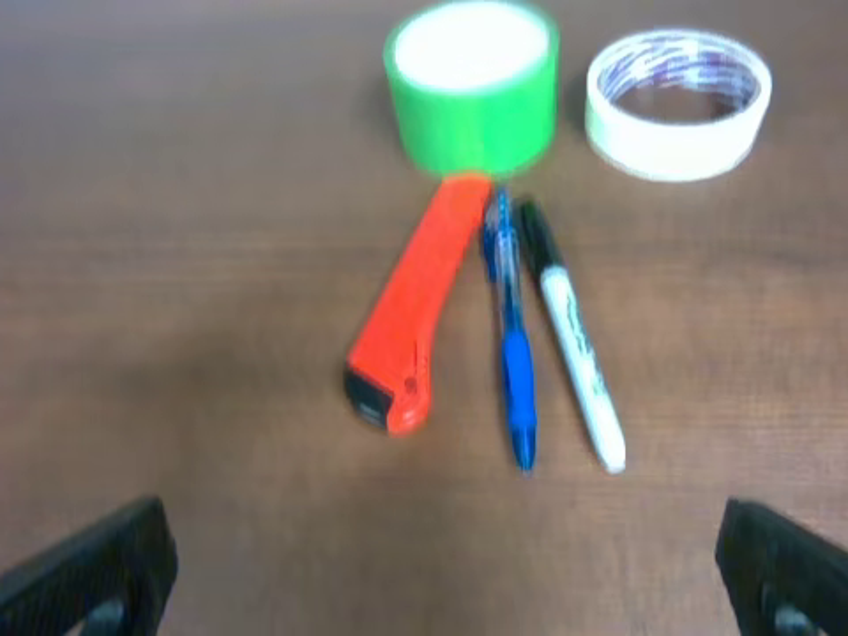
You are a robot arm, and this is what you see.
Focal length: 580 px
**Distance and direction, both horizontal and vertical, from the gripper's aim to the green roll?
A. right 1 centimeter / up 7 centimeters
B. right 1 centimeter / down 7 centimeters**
A

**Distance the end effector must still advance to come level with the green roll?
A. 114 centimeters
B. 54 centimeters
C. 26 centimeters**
C

